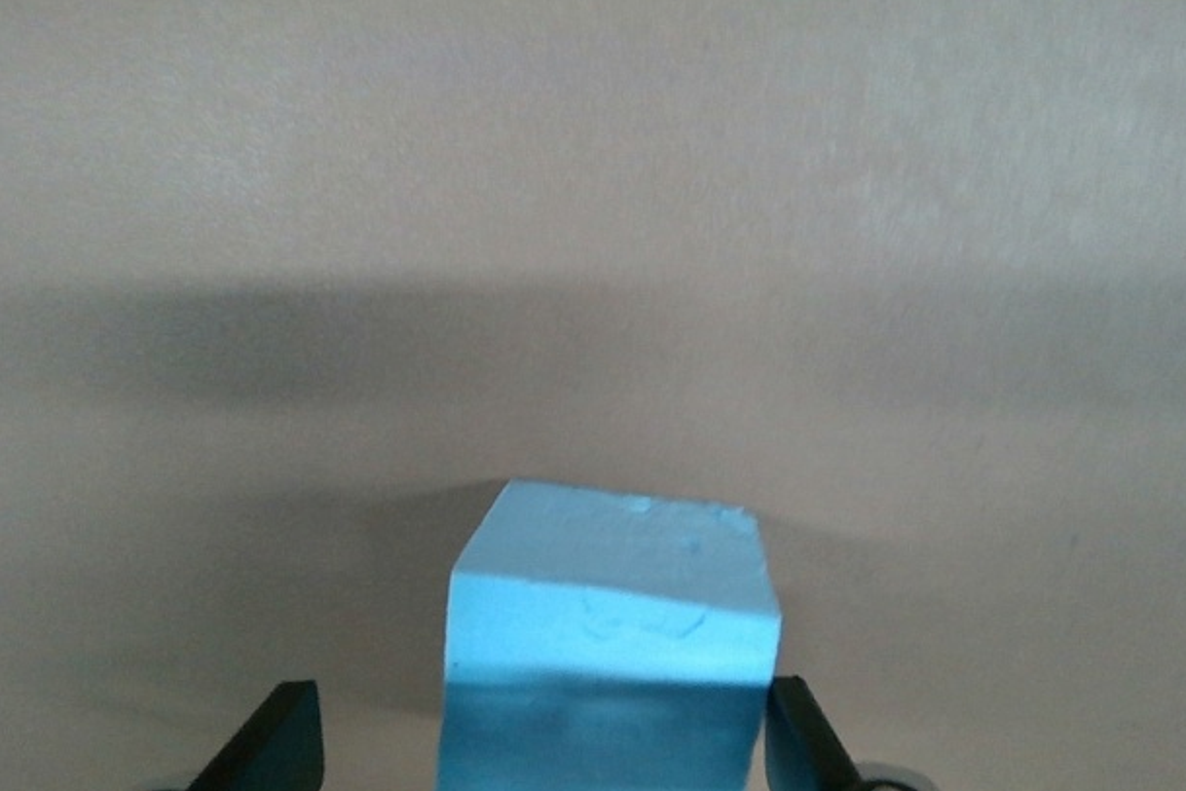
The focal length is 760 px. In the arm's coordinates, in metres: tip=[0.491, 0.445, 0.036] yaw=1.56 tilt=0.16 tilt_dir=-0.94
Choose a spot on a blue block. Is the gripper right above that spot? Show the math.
Blue block: at (608, 698)
Going straight down, the gripper lands at: (543, 692)
Gap right in the image ~ 0.017 m
Gap up in the image ~ 0.016 m
Image right, in the arm's axes = (cos(yaw), sin(yaw)) = (cos(1.56), sin(1.56)) = (0.011, 1.000)
Image up, in the arm's axes = (-sin(yaw), cos(yaw)) = (-1.000, 0.011)
Move = gap right * image right + gap up * image up = 0.017 * (0.011, 1.000) + 0.016 * (-1.000, 0.011) = (-0.016, 0.017) m
Goal = tip + move = (0.491, 0.445) + (-0.016, 0.017) = (0.475, 0.462) m
Distance to move = sqrt((-0.016)**2 + 0.017**2) = 0.023 m
Lined up (within 0.02 m)? 0.023 >= 0.02, so no
